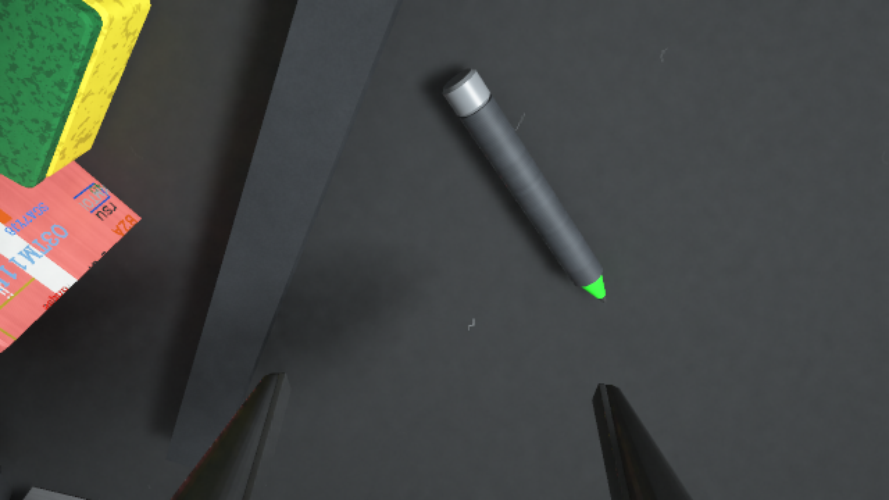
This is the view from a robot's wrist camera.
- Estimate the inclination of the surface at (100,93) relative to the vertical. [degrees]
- 0 degrees
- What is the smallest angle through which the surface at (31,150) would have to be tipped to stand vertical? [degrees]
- 90 degrees
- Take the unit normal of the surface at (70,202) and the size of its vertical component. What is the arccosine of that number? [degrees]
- 90 degrees
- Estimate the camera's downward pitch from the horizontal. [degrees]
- 55 degrees
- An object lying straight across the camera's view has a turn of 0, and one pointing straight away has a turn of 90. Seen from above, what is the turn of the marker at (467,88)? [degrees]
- 55 degrees
